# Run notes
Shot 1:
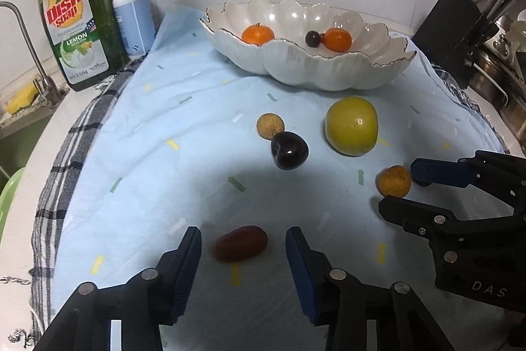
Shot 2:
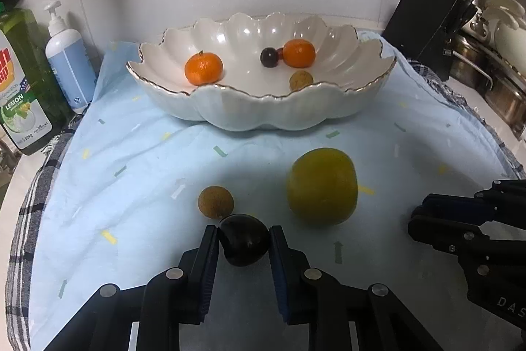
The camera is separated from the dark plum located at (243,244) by 11cm.
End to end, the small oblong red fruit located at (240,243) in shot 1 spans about 3cm.
